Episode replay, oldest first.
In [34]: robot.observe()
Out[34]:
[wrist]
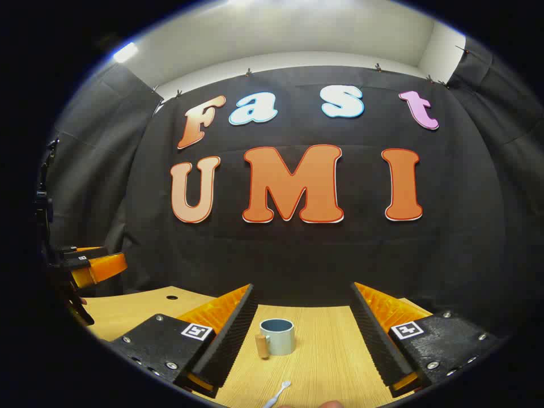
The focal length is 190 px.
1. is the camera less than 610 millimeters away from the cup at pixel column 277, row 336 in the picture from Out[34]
Yes
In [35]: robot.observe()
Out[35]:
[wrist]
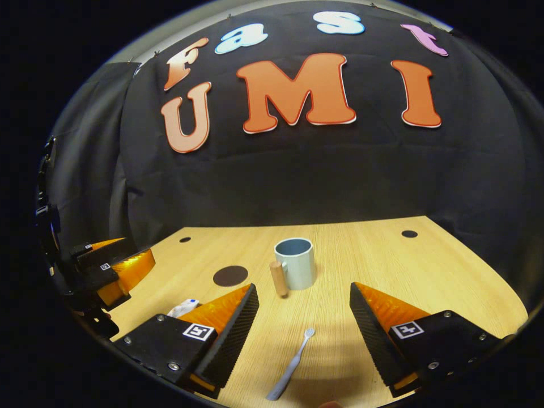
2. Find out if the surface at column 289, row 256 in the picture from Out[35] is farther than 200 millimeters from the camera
Yes
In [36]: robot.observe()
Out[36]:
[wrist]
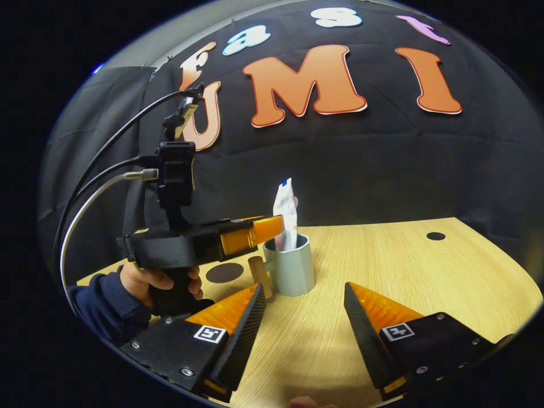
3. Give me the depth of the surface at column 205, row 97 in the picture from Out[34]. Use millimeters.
781
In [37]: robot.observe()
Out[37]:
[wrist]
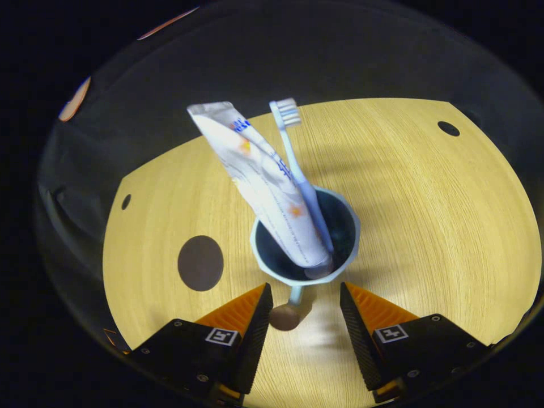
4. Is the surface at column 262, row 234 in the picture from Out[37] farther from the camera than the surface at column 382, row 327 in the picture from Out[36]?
Yes
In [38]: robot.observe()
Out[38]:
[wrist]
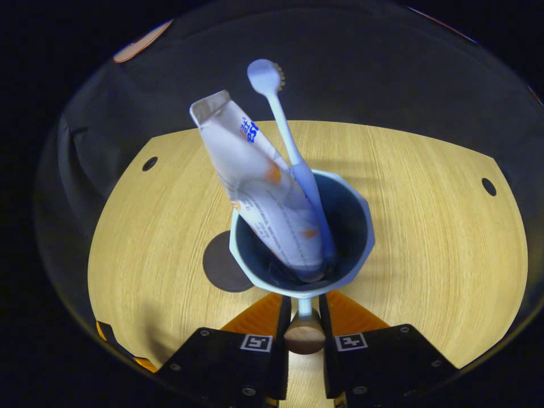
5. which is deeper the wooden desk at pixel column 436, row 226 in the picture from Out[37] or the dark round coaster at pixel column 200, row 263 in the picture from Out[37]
dark round coaster
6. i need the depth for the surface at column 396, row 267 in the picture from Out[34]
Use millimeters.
507
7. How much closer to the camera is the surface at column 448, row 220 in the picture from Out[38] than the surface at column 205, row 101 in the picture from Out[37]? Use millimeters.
115
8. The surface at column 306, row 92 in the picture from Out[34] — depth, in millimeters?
656
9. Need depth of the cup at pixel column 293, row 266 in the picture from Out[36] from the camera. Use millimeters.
257
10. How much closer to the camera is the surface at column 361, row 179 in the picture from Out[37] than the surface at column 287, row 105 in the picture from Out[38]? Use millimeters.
115
